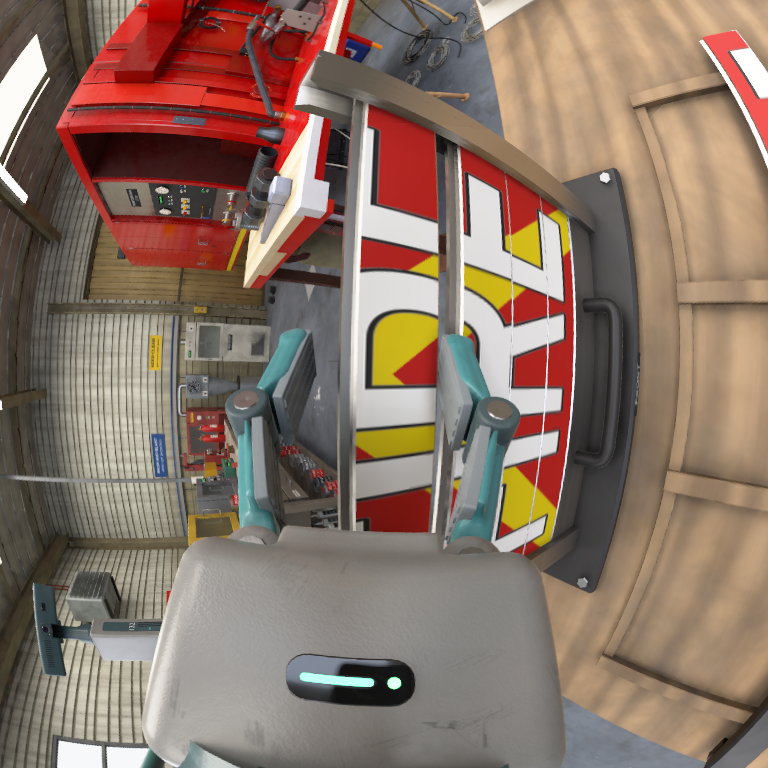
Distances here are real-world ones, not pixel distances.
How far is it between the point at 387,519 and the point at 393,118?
0.619 feet

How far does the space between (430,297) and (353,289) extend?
0.035 meters

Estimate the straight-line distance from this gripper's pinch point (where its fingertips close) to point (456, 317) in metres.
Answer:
0.051

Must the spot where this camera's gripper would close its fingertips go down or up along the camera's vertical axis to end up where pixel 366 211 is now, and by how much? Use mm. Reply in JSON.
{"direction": "up", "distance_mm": 65}

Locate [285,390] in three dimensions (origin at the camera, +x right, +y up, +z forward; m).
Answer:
(-0.033, -0.002, 0.107)

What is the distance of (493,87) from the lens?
1.234 meters

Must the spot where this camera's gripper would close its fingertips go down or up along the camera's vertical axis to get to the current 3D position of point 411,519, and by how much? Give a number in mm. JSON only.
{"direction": "down", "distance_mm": 68}

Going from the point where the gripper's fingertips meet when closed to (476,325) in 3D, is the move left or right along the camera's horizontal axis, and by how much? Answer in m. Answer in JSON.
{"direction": "right", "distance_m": 0.049}

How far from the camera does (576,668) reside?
21.3cm

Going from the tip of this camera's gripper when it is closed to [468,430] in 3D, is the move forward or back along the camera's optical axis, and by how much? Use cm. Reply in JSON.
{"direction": "back", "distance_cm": 1.7}

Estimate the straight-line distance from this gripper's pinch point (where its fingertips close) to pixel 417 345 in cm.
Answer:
2.1

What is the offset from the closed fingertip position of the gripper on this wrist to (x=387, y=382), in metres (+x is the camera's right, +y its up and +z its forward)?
(0.005, -0.005, -0.003)

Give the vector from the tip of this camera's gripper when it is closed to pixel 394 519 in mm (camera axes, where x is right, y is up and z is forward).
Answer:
(8, -66, 4)

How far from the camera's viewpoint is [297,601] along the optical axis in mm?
44

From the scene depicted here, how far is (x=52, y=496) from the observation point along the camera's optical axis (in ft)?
11.979

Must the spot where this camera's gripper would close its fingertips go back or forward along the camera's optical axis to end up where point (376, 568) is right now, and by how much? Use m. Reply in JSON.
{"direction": "back", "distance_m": 0.086}

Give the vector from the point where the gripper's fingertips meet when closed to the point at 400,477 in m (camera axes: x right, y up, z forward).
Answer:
(0.011, -0.046, 0.004)

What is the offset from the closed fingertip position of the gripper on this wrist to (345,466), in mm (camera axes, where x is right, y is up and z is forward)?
(-12, -39, -4)

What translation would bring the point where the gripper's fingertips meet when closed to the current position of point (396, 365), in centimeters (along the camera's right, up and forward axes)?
(0.9, 0.2, -0.1)
